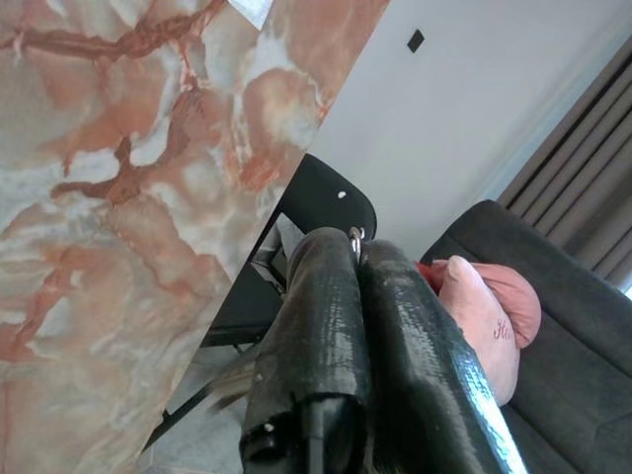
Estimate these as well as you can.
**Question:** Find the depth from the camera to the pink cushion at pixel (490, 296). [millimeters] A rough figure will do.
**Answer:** 920 mm

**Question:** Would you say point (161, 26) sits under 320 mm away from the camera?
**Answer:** yes

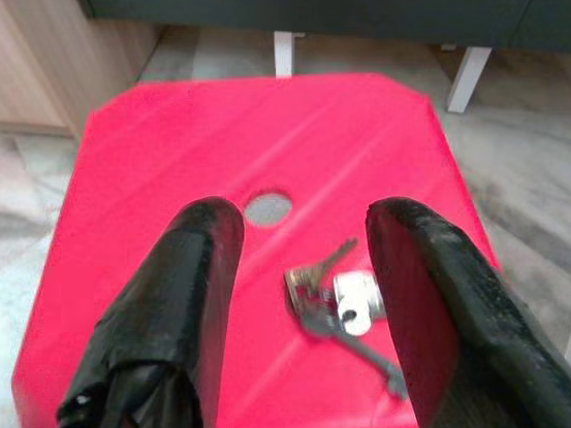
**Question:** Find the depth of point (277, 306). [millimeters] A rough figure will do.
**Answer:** 219 mm

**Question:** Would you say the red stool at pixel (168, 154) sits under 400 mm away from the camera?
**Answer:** yes

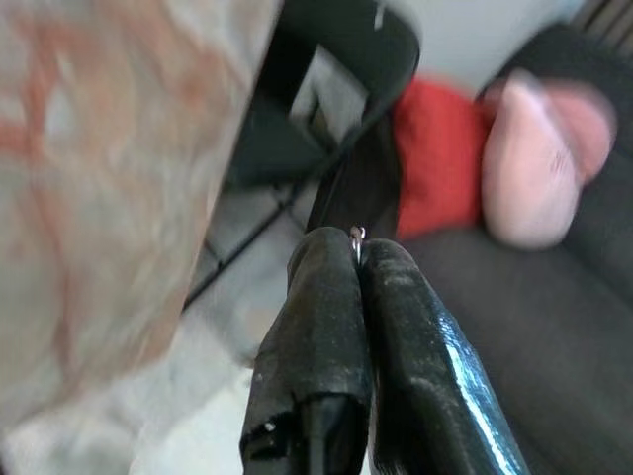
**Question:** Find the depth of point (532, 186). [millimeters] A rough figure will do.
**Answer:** 809 mm

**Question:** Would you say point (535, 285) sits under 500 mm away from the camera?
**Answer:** no

